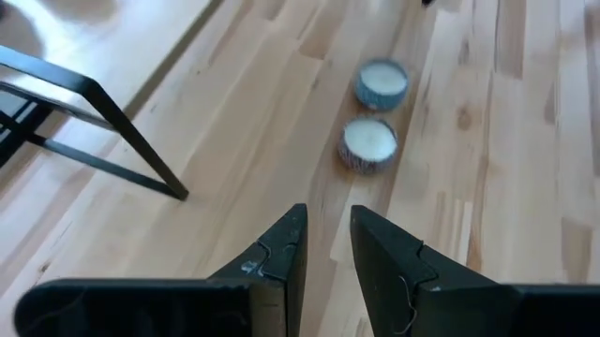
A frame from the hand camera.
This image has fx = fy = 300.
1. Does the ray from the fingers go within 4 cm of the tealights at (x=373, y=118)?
No.
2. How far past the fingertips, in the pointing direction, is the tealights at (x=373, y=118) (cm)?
25.3
